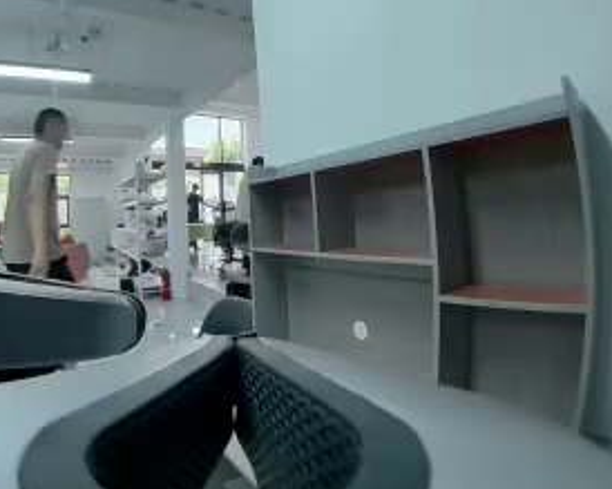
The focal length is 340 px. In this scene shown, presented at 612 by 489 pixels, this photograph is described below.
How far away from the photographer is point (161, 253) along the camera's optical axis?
4588 mm

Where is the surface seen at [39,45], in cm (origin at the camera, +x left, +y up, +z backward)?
(248.2, 178.4, -213.7)

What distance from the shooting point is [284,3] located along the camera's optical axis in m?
1.00

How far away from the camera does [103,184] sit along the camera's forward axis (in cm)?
458.2

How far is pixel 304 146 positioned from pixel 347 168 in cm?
24.5

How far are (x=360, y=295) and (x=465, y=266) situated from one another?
0.32 m

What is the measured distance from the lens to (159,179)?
451.3cm

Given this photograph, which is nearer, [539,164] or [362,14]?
[539,164]

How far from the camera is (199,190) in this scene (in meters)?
4.61

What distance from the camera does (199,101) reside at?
384.1cm

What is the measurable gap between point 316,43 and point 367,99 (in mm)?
294

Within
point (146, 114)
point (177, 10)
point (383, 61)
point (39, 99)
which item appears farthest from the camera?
point (146, 114)

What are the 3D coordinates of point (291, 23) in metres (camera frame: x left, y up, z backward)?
(0.026, 0.757, -0.999)

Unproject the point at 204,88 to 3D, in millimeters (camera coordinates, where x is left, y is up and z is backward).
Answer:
(1234, 1924, -3705)

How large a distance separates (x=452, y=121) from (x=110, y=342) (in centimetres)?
74.4

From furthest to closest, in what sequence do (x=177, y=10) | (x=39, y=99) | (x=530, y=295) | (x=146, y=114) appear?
(x=146, y=114), (x=39, y=99), (x=177, y=10), (x=530, y=295)

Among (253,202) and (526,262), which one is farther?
(253,202)

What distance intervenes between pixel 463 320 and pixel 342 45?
0.77 meters

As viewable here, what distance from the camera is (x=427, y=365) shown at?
31.37 inches

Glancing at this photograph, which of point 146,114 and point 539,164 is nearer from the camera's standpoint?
point 539,164

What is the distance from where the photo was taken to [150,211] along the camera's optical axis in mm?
4559

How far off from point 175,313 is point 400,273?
355.4 centimetres

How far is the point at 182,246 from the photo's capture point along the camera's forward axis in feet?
14.33
